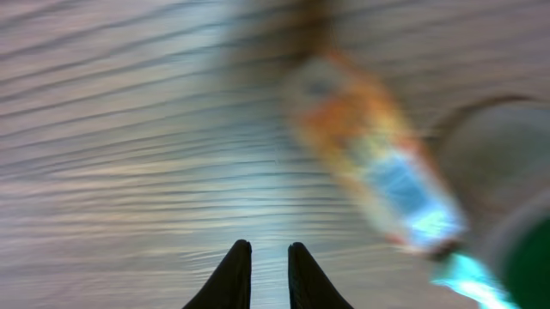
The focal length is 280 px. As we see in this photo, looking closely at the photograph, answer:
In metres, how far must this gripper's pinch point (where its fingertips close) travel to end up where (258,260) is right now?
0.103

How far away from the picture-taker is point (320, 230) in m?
0.174

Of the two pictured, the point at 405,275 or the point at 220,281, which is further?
the point at 405,275

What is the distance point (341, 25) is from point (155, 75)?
84mm

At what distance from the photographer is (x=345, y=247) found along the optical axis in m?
0.181

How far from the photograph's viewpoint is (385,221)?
0.168 m

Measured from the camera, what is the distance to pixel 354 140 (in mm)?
140

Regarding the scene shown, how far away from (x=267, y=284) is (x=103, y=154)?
0.141m

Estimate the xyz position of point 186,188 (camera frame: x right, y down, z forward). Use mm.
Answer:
(-50, 20, 160)

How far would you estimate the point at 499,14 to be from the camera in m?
0.109

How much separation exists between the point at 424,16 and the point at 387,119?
0.149ft

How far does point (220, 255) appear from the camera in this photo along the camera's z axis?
189mm

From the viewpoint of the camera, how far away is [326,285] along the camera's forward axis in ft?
0.208

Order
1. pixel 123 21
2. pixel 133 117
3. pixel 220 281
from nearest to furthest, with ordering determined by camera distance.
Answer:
pixel 220 281
pixel 123 21
pixel 133 117

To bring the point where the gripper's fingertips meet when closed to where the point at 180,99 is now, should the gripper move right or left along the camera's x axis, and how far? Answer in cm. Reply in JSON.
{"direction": "left", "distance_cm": 4.4}

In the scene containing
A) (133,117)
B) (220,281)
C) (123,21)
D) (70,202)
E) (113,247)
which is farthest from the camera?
(113,247)

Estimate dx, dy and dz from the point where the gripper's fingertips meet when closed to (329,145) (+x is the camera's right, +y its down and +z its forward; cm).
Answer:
(2.9, -3.9, 4.8)

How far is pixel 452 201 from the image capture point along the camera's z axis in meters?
0.159

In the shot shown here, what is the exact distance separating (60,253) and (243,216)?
5.38 inches

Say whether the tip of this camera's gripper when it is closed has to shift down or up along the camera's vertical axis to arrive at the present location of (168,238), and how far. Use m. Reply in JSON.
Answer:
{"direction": "down", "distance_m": 0.021}

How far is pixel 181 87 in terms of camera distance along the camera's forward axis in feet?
0.423

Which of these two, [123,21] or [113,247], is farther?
[113,247]

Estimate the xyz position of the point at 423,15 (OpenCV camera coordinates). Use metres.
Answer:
(0.060, -0.055, 0.110)

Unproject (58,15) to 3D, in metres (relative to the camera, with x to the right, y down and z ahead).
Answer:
(-0.089, -0.057, 0.114)

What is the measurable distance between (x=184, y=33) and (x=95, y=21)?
0.121 ft

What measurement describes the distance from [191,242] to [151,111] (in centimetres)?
9.3

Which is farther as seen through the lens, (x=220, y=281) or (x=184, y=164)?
(x=184, y=164)
